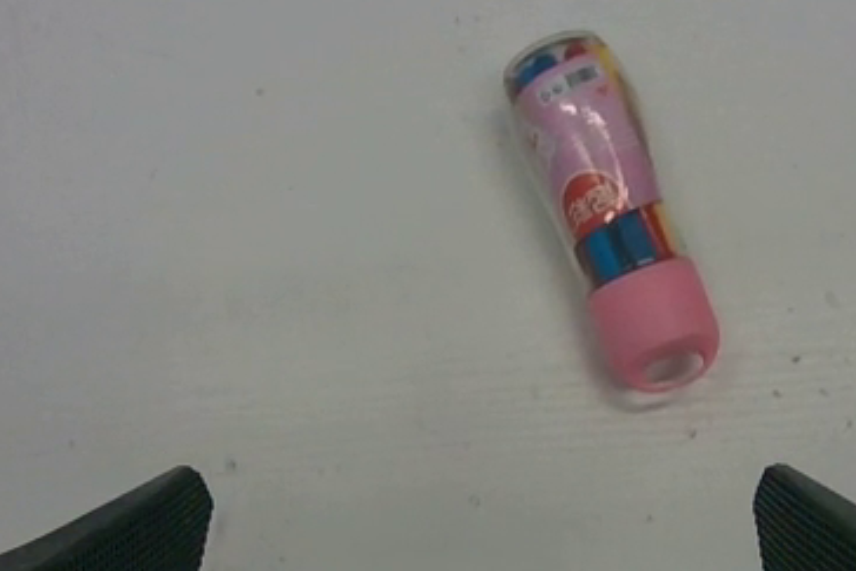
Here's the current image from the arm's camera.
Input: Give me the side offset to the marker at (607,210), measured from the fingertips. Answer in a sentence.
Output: Relative to the jaws, the side-to-side position of the marker at (607,210) is 1.6 inches to the right.
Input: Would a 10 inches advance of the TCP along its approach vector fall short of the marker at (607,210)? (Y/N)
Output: N
